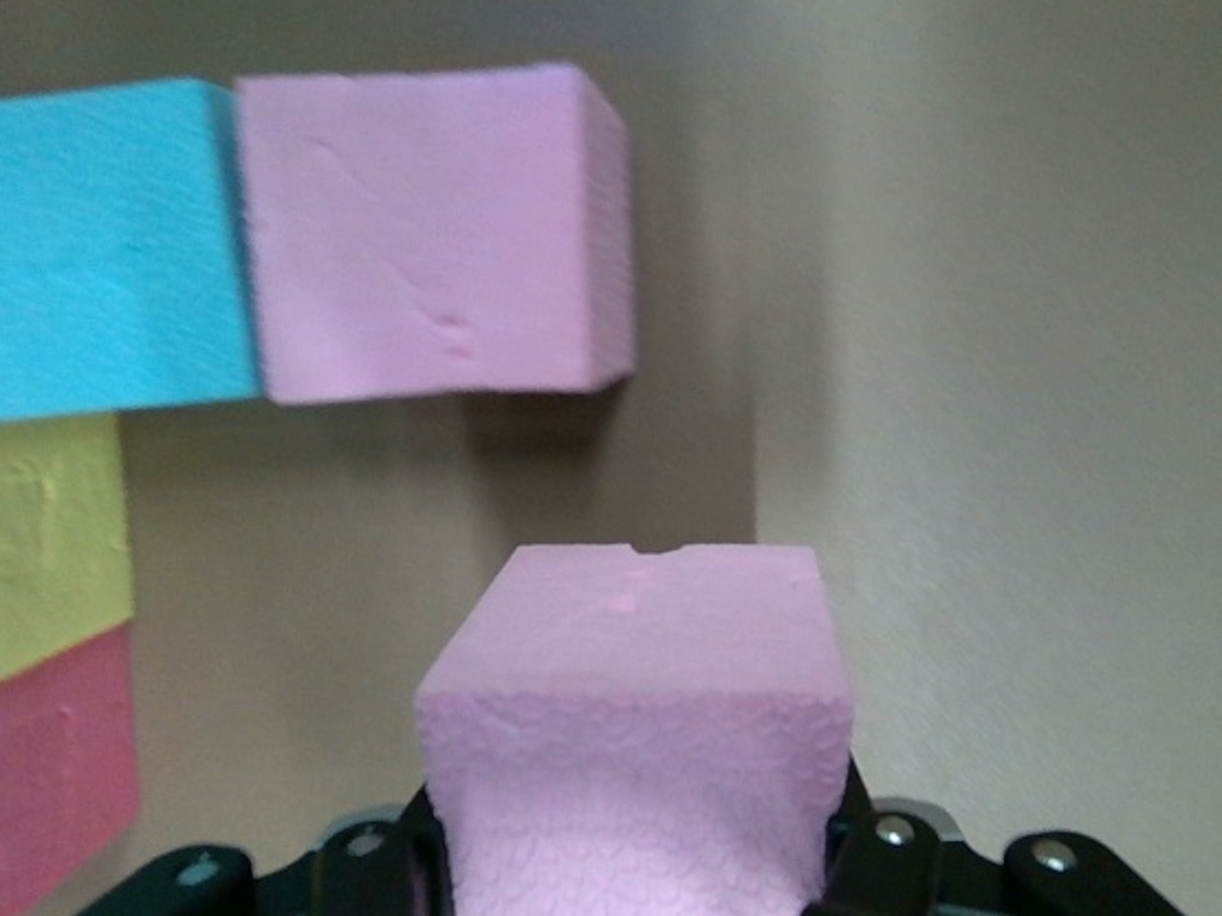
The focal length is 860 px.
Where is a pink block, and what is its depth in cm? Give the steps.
Pixel: (633, 718)
Endpoints: (426, 754), (846, 754)
Apparent size = 846 - 426 = 420 px
Real size: about 5.7 cm
Depth = focal length * real size / apparent size = 860 * 5.7 / 420 = 11.7 cm
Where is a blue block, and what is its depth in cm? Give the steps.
Pixel: (124, 296)
Endpoints: (101, 89), (130, 409)
Apparent size = sqrt((130 - 101)^2 + (409 - 89)^2) = 321 px
Real size: about 5.9 cm
Depth = focal length * real size / apparent size = 860 * 5.9 / 321 = 15.8 cm
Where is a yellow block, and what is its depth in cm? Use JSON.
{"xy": [67, 564], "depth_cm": 20.9}
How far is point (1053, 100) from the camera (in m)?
0.208
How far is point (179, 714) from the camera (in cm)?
23.8
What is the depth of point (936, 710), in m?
0.230
